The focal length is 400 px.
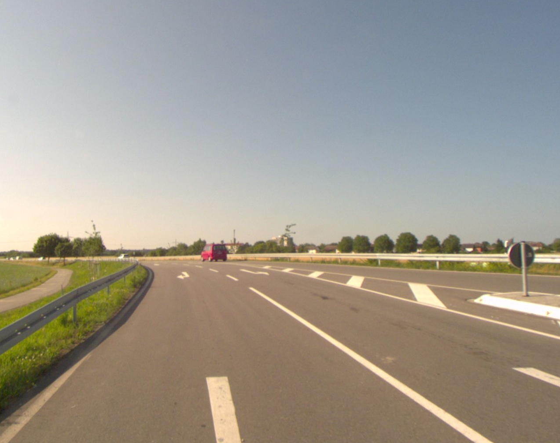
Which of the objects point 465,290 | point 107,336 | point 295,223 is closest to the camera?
point 107,336

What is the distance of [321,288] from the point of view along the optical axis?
14.5 metres

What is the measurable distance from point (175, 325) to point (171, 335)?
935 millimetres

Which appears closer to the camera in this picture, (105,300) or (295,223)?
(105,300)

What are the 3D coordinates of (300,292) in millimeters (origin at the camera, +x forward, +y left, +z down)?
(13439, -552, 2345)

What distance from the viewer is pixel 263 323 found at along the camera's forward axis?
8497 mm

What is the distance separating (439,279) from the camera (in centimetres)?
1729

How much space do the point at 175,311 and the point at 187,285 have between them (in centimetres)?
602

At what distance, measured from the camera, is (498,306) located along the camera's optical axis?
9988 millimetres

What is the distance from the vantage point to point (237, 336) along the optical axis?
7.24m

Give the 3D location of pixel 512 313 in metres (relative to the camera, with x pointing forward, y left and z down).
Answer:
(9.44, -4.77, 1.97)

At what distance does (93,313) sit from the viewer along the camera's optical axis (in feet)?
29.1

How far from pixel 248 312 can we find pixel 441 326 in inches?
162

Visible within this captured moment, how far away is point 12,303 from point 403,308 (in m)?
21.7

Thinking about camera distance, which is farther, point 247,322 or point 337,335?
point 247,322

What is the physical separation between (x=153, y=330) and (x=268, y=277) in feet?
38.5

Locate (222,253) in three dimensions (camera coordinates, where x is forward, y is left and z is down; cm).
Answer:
(4243, 647, 340)

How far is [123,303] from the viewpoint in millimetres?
10707

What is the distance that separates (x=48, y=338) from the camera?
665 cm

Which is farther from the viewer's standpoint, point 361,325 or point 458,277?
point 458,277

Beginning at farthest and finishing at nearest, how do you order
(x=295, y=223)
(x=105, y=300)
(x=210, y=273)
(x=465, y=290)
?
(x=295, y=223) → (x=210, y=273) → (x=465, y=290) → (x=105, y=300)

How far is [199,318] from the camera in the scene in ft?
29.1

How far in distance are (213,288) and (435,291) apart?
7.52 metres
